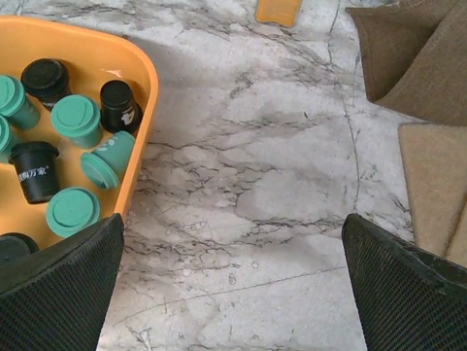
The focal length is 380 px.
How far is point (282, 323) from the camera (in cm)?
29.5
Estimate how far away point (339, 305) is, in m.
0.304
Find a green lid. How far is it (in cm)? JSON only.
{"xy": [74, 208], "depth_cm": 26.7}
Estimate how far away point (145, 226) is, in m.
0.311
